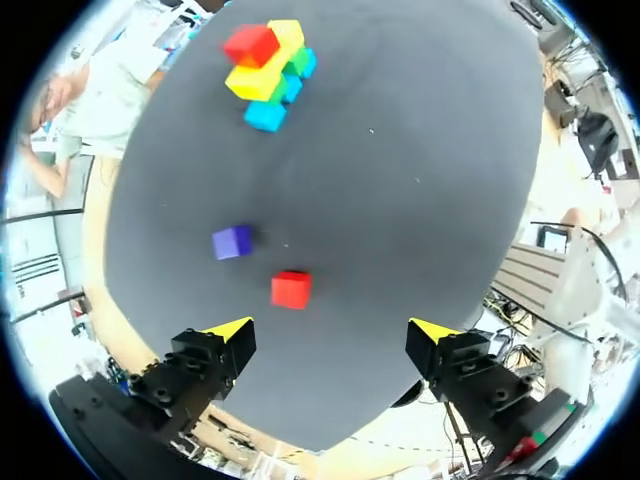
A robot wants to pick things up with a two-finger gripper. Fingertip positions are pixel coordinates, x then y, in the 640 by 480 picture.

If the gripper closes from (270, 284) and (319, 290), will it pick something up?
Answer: Yes

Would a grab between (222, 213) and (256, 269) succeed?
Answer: Yes

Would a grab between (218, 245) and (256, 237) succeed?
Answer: Yes

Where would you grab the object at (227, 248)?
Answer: [[232, 213], [238, 270]]

